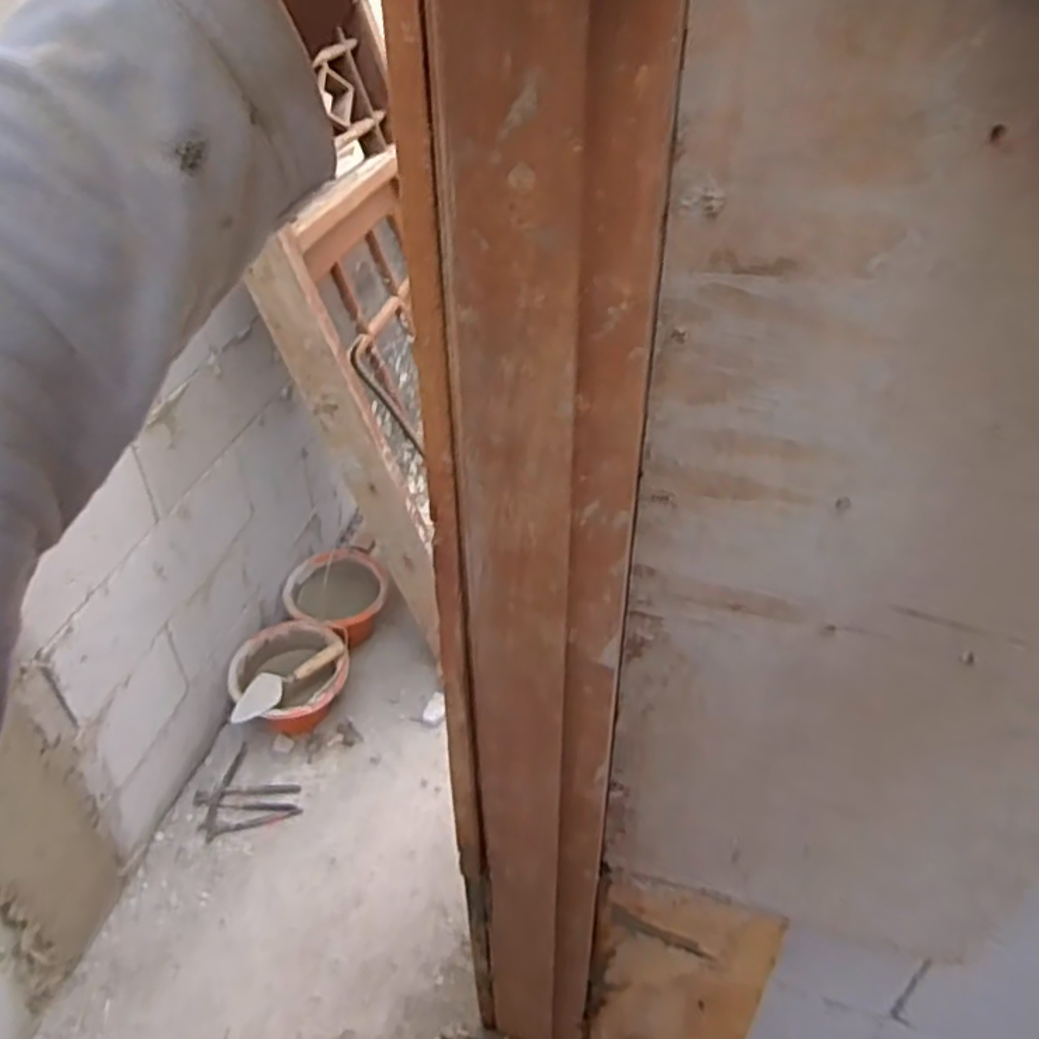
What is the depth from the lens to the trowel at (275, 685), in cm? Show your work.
Edges: (232, 724), (341, 640)
True size parallel to the image plane ≈ 30.7 cm
Size in the image = √((341 - 232)² + (724 - 640)²) = 138 px
Focal length ≈ 790 px
Distance from the camera = focal length × true size / size in the image = 790 × 30.7 / 138 = 175.7 cm
